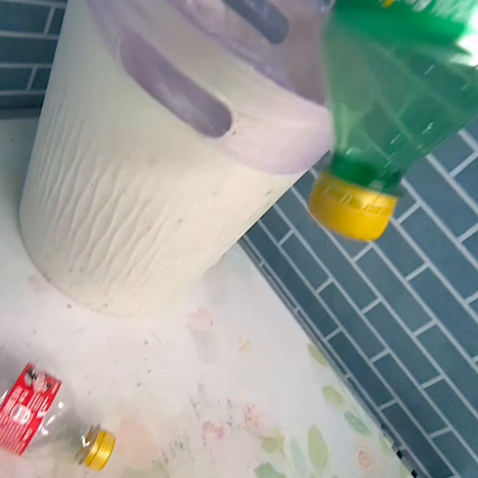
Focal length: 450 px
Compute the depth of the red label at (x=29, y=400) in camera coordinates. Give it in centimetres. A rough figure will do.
approx. 35 centimetres
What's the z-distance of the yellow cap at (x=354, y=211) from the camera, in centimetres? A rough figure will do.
approx. 16 centimetres
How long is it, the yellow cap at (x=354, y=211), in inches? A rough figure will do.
approx. 1 inch
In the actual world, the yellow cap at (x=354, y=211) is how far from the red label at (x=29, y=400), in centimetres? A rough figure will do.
approx. 29 centimetres
